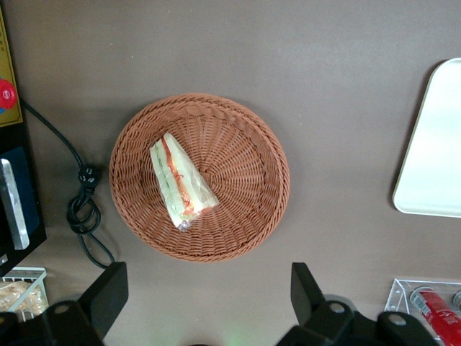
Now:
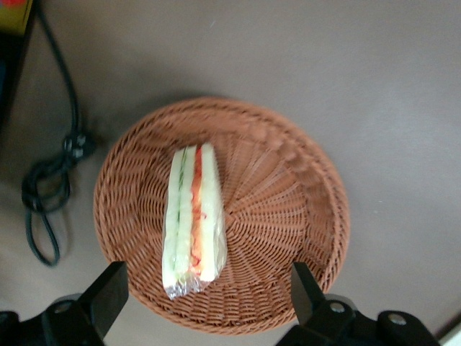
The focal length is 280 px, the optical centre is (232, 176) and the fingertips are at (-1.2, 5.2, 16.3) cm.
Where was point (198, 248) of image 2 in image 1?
[186, 195]
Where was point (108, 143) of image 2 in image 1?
[107, 165]
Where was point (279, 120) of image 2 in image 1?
[199, 96]
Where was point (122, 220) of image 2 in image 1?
[141, 211]
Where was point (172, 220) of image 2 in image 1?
[165, 188]
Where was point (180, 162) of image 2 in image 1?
[155, 153]
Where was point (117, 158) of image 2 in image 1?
[116, 170]
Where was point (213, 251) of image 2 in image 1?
[196, 194]
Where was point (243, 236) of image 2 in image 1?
[221, 183]
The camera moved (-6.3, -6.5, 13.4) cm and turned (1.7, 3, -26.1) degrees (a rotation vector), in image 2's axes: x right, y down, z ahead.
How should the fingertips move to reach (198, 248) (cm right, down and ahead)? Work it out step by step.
Same point in image 1: (186, 195)
Lens distortion: small
Without the rotation = (186, 195) rotated by (-1.7, -3, 26.1) degrees = (166, 178)
Shift in y = 178 - 248 = -70 px
Pixels from centre = 178 - 176 = 2 px
Depth = (focal length * move down - pixels from centre * move ahead) / shift = (280 * (-6.5) - 2 * 13.4) / (-70) = (-1820 - 26.8) / (-70) = -1846.8 / (-70) = 26.4 cm
Right of the camera = (x - centre x) * depth / focal length = (198 - 232) * 26.4 / 280 = -3.2 cm
Down from the camera = (y - centre y) * depth / focal length = (248 - 176) * 26.4 / 280 = 6.8 cm
From the fingertips = (right, down, depth) - fingertips = (-3.2, 6.8, 26.4) - (-1.2, 5.2, 16.3) = (-2.0, 1.6, 10.1) cm
Would closing now pinch that exact spot? no
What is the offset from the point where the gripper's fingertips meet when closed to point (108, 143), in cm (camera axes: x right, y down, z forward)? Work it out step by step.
Same point in image 1: (107, 165)
Lens distortion: small
Without the rotation = (107, 165) rotated by (-1.7, -3, 26.1) degrees = (106, 115)
Shift in y = 115 - 143 = -28 px
Pixels from centre = 115 - 176 = -61 px
Depth = (focal length * move down - pixels from centre * move ahead) / shift = (280 * (-6.5) - (-61) * 13.4) / (-28) = (-1820 - (-817.4)) / (-28) = -1002.6 / (-28) = 35.8 cm
Right of the camera = (x - centre x) * depth / focal length = (108 - 232) * 35.8 / 280 = -15.9 cm
Down from the camera = (y - centre y) * depth / focal length = (143 - 176) * 35.8 / 280 = -4.2 cm
From the fingertips = (right, down, depth) - fingertips = (-15.9, -4.2, 35.8) - (-1.2, 5.2, 16.3) = (-14.7, -9.4, 19.5) cm
Would closing now pinch that exact spot? no
